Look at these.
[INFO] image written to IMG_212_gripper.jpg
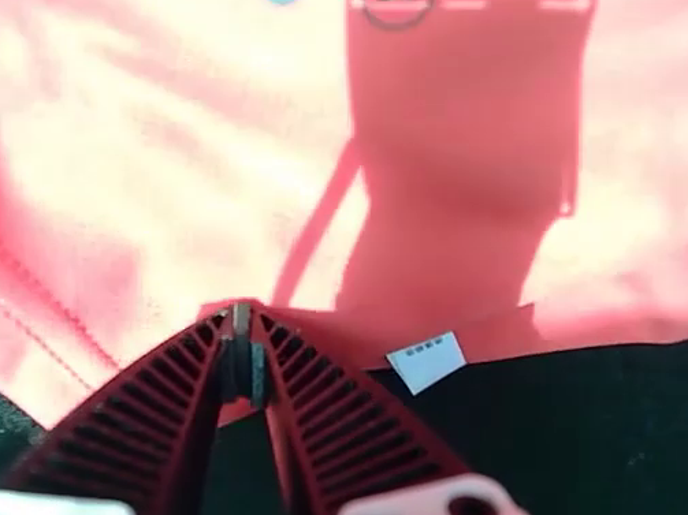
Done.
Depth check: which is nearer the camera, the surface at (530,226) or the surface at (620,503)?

The surface at (530,226).

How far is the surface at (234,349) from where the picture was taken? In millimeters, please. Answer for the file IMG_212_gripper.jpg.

Roughly 117 mm.

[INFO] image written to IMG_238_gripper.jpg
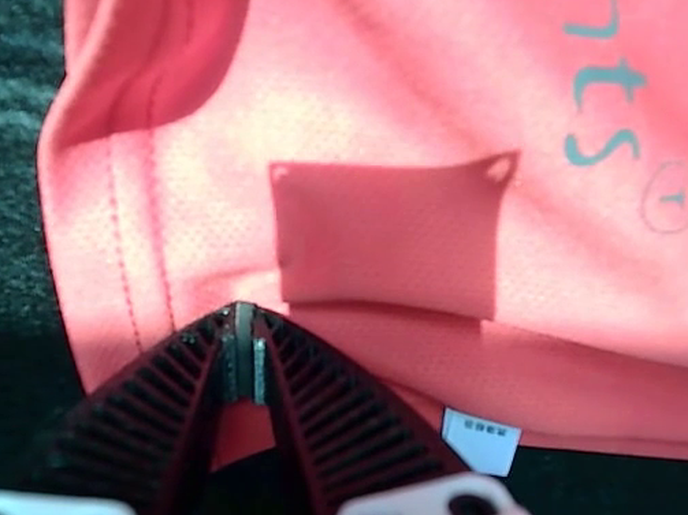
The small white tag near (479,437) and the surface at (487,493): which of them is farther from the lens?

The small white tag near (479,437).

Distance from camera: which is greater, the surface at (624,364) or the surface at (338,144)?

The surface at (624,364).

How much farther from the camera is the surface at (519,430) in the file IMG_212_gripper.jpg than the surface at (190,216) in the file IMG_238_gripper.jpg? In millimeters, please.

46 mm.

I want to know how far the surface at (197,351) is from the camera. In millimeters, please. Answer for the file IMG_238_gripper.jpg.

Roughly 110 mm.

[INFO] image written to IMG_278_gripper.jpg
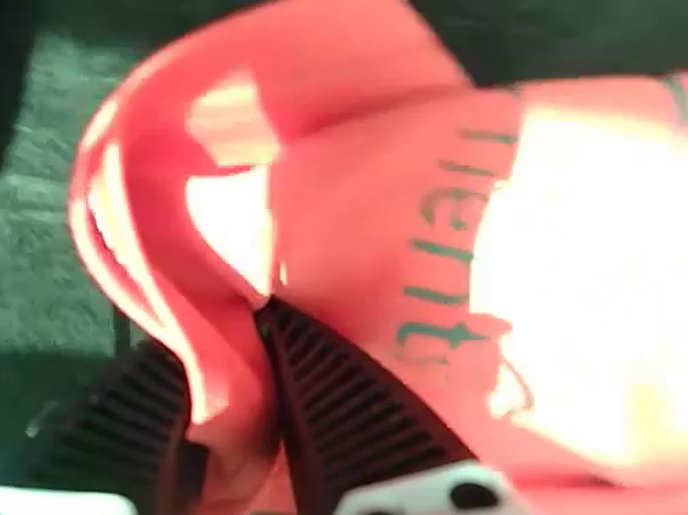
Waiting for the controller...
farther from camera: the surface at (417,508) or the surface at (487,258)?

The surface at (487,258).

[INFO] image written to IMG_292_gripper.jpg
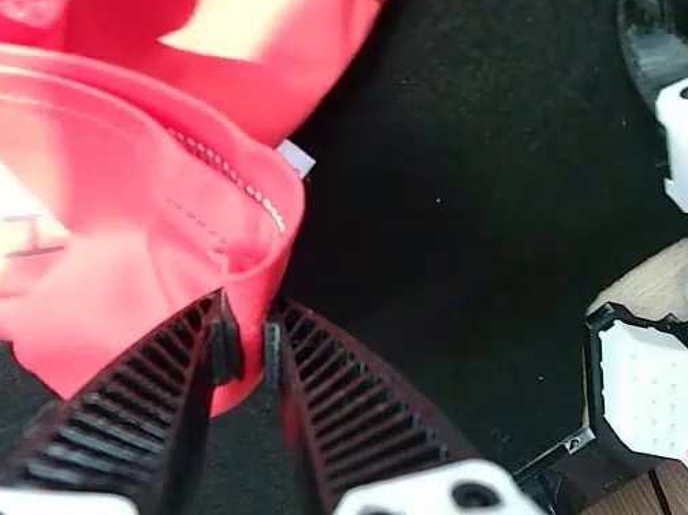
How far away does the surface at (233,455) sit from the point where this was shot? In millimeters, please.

Roughly 279 mm.

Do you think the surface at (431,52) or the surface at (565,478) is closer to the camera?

The surface at (431,52).

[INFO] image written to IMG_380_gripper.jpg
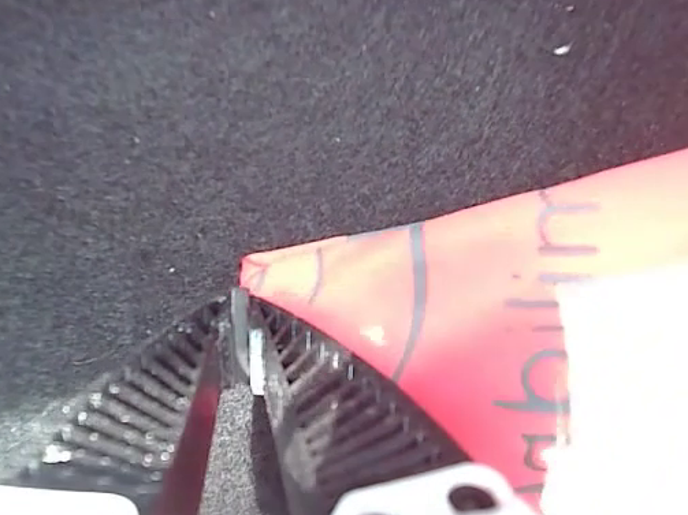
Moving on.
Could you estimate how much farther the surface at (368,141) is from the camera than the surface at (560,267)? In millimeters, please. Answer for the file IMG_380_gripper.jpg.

Roughly 31 mm.

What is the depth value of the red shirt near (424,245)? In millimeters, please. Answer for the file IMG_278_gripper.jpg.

Roughly 133 mm.

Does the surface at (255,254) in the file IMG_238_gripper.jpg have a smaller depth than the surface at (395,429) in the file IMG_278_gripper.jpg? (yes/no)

No.

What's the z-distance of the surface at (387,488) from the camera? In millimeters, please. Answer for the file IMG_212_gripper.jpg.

Roughly 83 mm.

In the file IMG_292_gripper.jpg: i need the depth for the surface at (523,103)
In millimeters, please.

Roughly 223 mm.

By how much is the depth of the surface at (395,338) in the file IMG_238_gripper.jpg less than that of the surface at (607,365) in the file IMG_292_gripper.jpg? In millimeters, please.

145 mm.

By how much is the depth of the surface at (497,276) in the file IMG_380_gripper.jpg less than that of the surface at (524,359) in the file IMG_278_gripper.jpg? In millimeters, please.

22 mm.

